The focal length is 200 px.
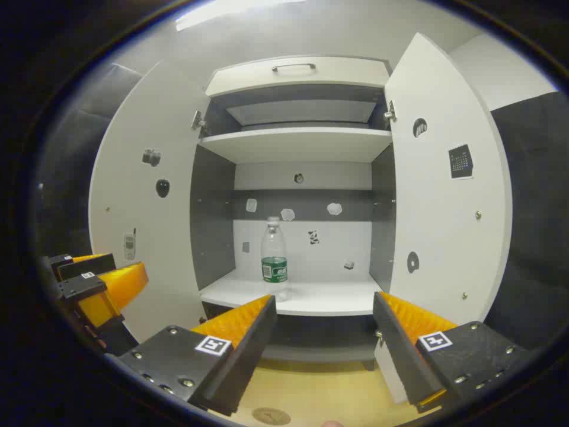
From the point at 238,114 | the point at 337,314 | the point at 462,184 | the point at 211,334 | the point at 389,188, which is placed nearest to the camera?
the point at 211,334

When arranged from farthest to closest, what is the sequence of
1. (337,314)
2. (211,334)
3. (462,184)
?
(337,314) → (462,184) → (211,334)

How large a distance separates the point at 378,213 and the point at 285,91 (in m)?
0.484

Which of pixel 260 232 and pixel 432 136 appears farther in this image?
pixel 260 232

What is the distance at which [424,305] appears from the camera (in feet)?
0.607

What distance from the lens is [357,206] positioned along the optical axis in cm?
60.4

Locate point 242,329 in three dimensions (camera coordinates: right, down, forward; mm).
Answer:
(-29, 77, 92)

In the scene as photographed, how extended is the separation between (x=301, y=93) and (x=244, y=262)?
0.644 meters

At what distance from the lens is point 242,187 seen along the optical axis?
670 mm

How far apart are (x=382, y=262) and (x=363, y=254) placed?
14.2 cm

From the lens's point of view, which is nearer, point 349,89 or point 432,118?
point 432,118

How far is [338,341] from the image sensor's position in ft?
1.452

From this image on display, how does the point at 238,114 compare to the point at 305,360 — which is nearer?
the point at 305,360

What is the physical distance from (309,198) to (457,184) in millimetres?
503

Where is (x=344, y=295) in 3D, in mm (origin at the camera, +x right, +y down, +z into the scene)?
(144, 239, 423)

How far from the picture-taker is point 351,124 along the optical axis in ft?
2.017

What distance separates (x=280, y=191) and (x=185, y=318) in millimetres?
529

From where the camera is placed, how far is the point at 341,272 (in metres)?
0.603

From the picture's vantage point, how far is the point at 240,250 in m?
0.664

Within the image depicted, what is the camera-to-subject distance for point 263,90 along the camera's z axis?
0.397 m

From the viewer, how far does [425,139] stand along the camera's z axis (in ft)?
0.667

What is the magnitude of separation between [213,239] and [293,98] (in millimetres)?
516

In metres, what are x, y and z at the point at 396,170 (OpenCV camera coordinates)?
(0.222, -0.102, 0.323)
